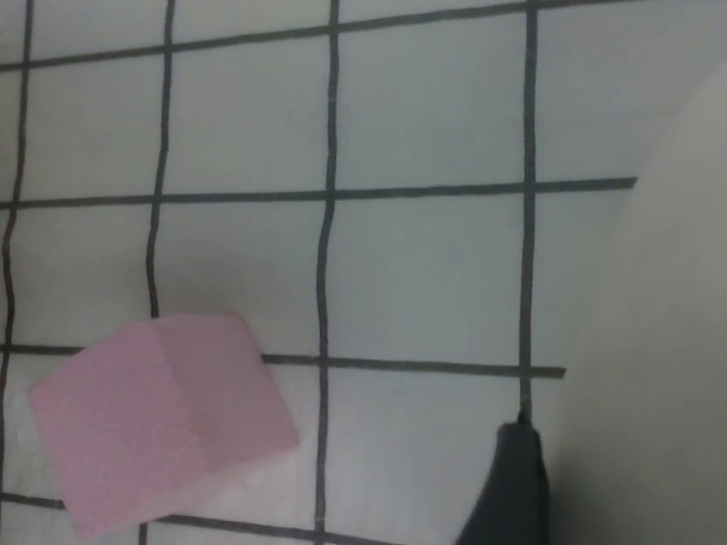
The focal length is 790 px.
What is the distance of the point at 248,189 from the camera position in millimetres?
206

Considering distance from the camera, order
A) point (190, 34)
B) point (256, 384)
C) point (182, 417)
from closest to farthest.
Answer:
point (182, 417) < point (256, 384) < point (190, 34)

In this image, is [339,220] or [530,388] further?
[339,220]

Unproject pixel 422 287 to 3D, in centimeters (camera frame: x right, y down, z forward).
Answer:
(1.4, 0.3, 18.2)

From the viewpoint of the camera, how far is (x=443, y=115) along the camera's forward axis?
0.603 ft

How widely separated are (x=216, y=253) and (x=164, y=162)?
0.03 m

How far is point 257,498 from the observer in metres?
0.20

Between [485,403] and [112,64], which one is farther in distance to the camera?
[112,64]

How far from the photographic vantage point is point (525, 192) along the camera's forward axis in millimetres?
172

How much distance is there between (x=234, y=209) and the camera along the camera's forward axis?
207mm

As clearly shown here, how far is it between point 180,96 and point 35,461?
0.11m

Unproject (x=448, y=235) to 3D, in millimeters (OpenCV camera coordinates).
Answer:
(19, -8, 180)

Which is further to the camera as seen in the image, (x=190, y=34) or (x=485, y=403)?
(x=190, y=34)

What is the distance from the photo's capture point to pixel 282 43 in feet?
0.68

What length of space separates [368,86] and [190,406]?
0.283 ft

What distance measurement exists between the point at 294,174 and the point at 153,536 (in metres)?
0.10

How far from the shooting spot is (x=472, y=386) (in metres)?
0.17

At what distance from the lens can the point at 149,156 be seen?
0.22 m

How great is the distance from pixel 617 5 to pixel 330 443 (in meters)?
0.12

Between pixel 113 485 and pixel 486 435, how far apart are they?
78 millimetres

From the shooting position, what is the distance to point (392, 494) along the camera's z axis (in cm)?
18.0

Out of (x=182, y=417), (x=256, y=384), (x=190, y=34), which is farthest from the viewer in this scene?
(x=190, y=34)

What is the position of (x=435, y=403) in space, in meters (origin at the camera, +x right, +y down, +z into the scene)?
(0.016, 0.030, 0.177)
